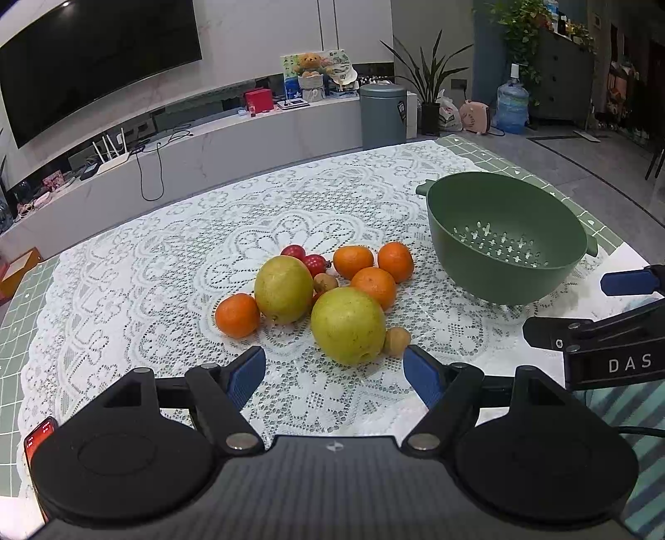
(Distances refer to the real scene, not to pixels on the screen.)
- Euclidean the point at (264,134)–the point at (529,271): 60.7 inches
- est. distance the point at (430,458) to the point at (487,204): 16.1 inches
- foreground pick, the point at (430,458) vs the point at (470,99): the point at (430,458)
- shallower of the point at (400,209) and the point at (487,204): the point at (487,204)
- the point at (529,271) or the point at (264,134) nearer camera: the point at (529,271)
